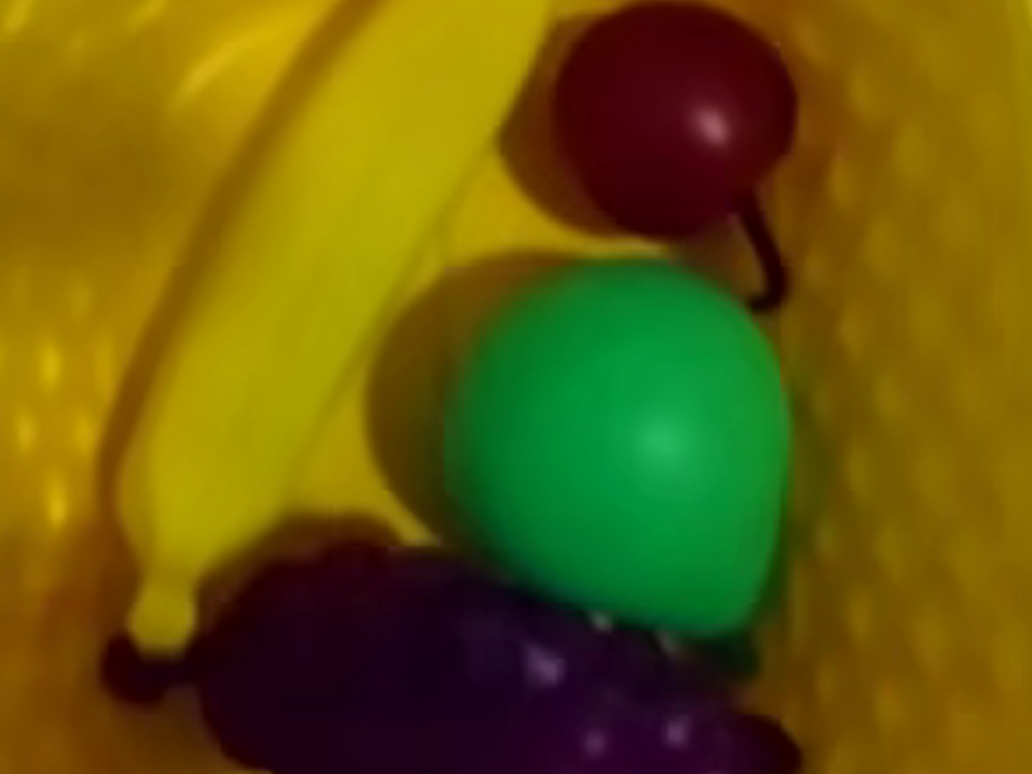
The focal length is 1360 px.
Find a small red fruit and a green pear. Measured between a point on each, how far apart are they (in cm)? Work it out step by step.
Small red fruit: pixel (676, 113), depth ≈ 24.9 cm
Green pear: pixel (624, 450), depth ≈ 24.0 cm
Offset in the image plane ≈ 6.5 cm
Depth offset = 24.9 - 24.0 = 0.9 cm
Distance = √(offset in the image plane² + depth offset²) = √(6.5² + 0.9²) = 6.6 cm
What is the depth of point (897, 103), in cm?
21.7
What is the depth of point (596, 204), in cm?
26.8
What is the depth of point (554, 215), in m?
0.277
